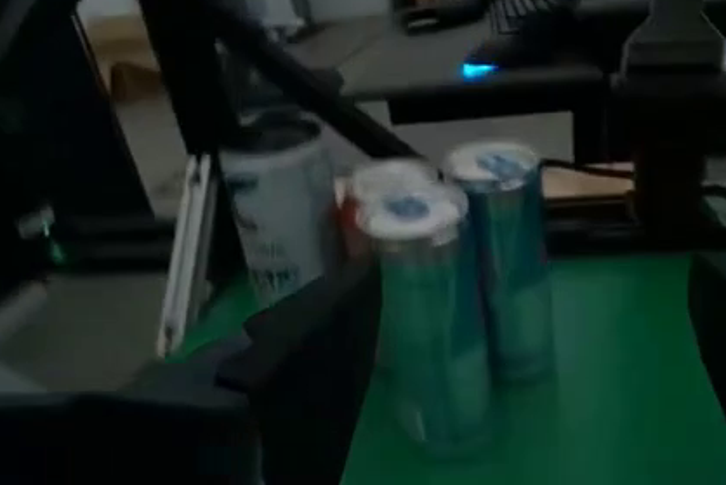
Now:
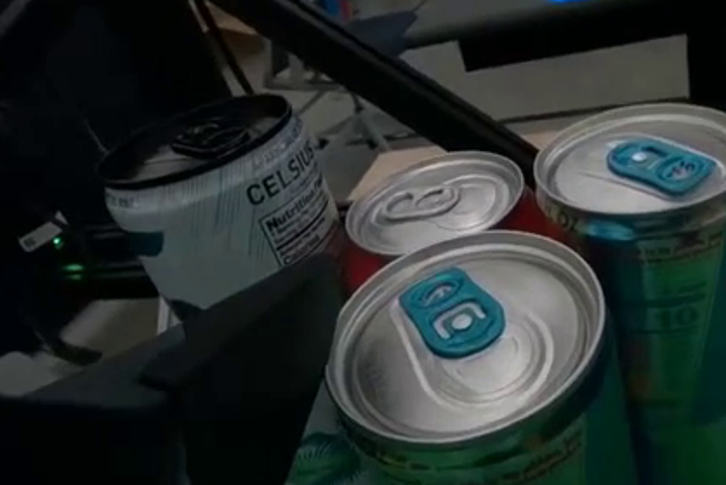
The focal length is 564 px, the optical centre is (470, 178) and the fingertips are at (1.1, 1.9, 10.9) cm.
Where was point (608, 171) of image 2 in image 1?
[477, 166]
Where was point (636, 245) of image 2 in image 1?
[486, 195]
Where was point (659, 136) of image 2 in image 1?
[500, 153]
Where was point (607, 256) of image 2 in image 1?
[474, 200]
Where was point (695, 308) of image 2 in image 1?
[511, 226]
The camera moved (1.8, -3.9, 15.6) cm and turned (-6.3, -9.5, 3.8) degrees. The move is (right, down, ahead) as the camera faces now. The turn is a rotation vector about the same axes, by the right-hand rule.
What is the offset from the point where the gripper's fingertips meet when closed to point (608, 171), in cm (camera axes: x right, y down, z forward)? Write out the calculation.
Match in image 1: (477, 166)
Lens distortion: small
Corrected for the turn = (477, 166) rotated by (6.3, 9.5, -3.8) degrees = (569, 99)
Parallax in y = 99 − 171 = -72 px
Pixels from centre = 99 − 178 = -79 px
Depth = (focal length × move down − pixels from centre × move ahead) / parallax = (564 × (-3.9) − (-79) × 15.6) / (-72) = (-2199.6 − (-1232.4)) / (-72) = -967.2 / (-72) = 13.4 cm
Right of the camera = (x − centre x) × depth / focal length = (608 − 470) × 13.4 / 564 = 3.3 cm
Down from the camera = (y − centre y) × depth / focal length = (171 − 178) × 13.4 / 564 = -0.2 cm
From the fingertips = (right, down, depth) − fingertips = (3.3, -0.2, 13.4) − (1.1, 1.9, 10.9) = (2.2, -2.1, 2.5) cm
Would closing now pinch that exact spot? no
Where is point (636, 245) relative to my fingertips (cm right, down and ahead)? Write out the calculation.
Match in image 1: (486, 195)
Lens distortion: small
Corrected for the turn = (486, 195) rotated by (6.3, 9.5, -3.8) degrees = (580, 128)
Parallax in y = 128 − 245 = -117 px
Pixels from centre = 128 − 178 = -50 px
Depth = (focal length × move down − pixels from centre × move ahead) / parallax = (564 × (-3.9) − (-50) × 15.6) / (-117) = (-2199.6 − (-780)) / (-117) = -1419.6 / (-117) = 12.1 cm
Right of the camera = (x − centre x) × depth / focal length = (636 − 470) × 12.1 / 564 = 3.6 cm
Down from the camera = (y − centre y) × depth / focal length = (245 − 178) × 12.1 / 564 = 1.4 cm
From the fingertips = (right, down, depth) − fingertips = (3.6, 1.4, 12.1) − (1.1, 1.9, 10.9) = (2.5, -0.5, 1.2) cm
Would closing now pinch that exact spot? maybe
